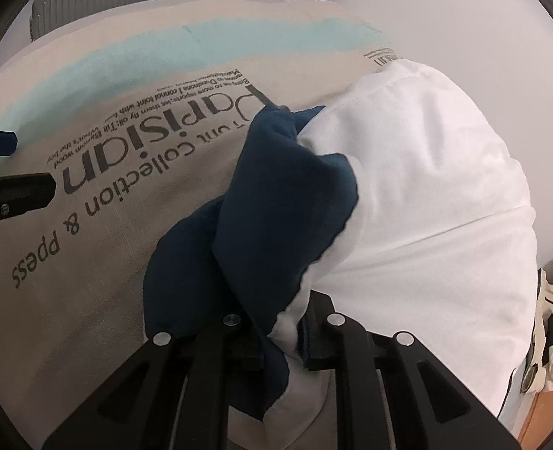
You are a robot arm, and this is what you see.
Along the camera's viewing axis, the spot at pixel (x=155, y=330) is 84 millimeters out.
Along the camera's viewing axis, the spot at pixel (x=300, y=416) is 83 millimeters out.
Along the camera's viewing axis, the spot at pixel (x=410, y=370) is 48 millimeters out.
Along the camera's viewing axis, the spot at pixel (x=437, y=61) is 527 millimeters out.
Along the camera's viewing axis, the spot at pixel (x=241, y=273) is 85 millimeters out.
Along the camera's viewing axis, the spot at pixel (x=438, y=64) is 532 millimeters out.
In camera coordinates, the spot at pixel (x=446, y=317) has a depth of 139 millimeters.
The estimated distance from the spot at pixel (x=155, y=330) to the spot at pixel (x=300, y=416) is 84 millimeters.
